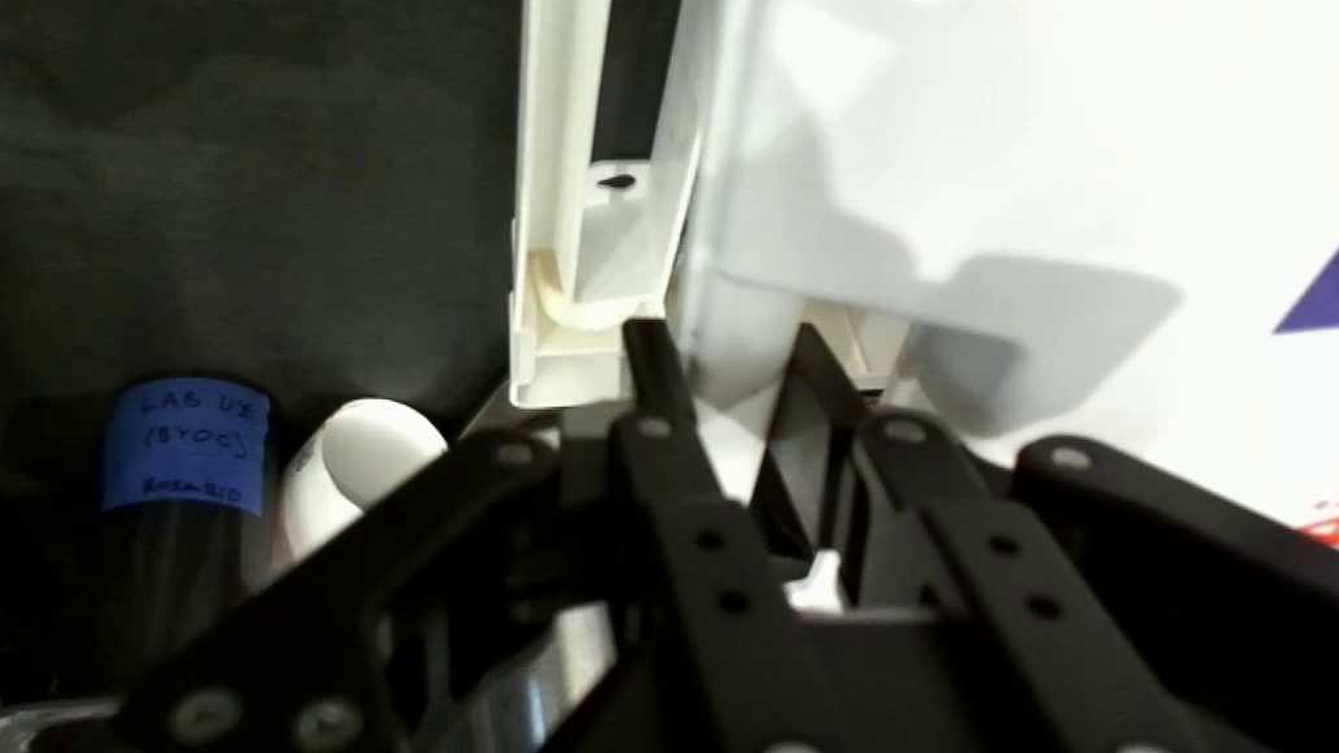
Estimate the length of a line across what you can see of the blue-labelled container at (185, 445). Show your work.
Real span ≈ 5.9 cm
Opposite edges: (98, 528), (273, 540)
Span in pixels = √((273 − 98)² + (540 − 528)²) = 175 px
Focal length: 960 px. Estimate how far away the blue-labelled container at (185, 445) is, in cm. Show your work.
Depth = focal length × real span / span in pixels = 960 × 5.9 / 175 = 32.4 cm
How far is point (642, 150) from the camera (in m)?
0.286
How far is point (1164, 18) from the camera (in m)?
0.103
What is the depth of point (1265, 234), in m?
0.117
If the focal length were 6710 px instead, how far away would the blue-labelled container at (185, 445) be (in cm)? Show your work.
Depth = focal length × real span / span in pixels = 6710 × 5.9 / 175 = 226.2 cm
